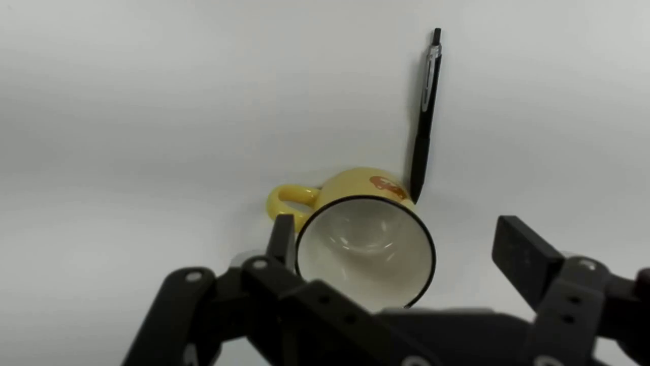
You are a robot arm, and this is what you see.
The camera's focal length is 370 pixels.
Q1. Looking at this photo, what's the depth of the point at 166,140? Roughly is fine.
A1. Somewhere near 32 cm.

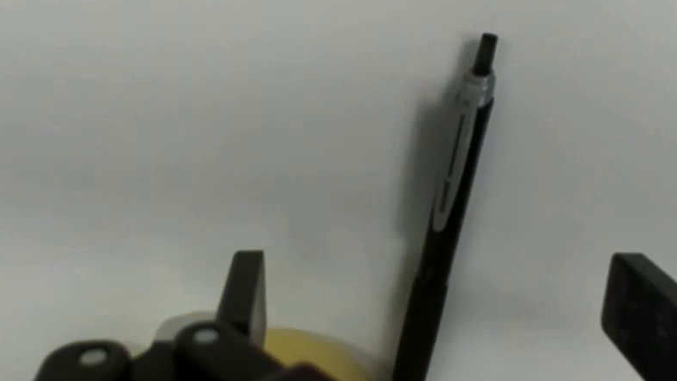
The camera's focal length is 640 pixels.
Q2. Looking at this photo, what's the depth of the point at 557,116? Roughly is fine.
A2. Somewhere near 19 cm.

